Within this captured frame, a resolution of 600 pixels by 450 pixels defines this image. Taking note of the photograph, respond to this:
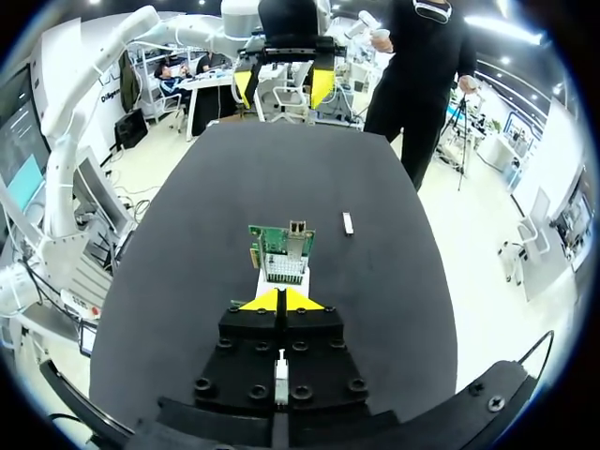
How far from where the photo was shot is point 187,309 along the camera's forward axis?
0.263 m

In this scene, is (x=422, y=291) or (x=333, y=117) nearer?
(x=422, y=291)

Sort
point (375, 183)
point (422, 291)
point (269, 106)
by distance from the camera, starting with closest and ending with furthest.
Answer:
point (422, 291)
point (375, 183)
point (269, 106)

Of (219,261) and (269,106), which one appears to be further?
(269,106)

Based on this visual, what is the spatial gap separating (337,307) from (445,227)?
1.713 meters

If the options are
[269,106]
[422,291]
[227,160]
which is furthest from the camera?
[269,106]

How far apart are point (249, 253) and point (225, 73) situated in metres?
2.244

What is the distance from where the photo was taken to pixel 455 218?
1428 millimetres

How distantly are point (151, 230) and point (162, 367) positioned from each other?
0.927 feet

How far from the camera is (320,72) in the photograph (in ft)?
0.494

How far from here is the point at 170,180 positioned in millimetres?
460

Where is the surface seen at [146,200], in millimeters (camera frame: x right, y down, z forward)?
(-1301, -175, 1475)

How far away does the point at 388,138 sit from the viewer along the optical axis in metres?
1.036

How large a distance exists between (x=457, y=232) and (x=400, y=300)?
1727 millimetres

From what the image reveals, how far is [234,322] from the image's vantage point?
7.2 centimetres

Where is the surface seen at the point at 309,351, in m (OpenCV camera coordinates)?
(0.008, 0.049, 0.062)

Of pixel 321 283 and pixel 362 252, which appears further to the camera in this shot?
pixel 362 252

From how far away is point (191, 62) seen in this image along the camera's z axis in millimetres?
2278

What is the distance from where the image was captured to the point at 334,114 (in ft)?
7.398

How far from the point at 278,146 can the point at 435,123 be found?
0.885m

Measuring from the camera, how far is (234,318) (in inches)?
3.00

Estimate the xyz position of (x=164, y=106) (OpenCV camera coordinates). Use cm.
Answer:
(-186.0, -169.1, 218.0)

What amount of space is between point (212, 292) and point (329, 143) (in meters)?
0.513
